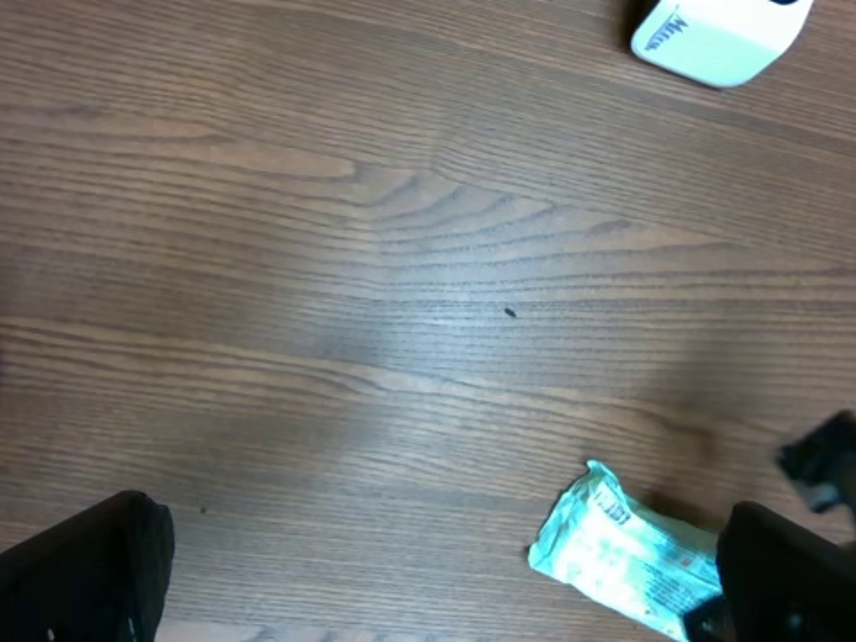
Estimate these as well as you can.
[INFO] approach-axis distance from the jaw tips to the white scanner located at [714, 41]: 32.8 cm
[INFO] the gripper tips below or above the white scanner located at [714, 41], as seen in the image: below
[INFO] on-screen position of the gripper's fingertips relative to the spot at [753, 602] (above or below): above
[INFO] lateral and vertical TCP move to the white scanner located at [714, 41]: 16.9 cm right and 7.2 cm up
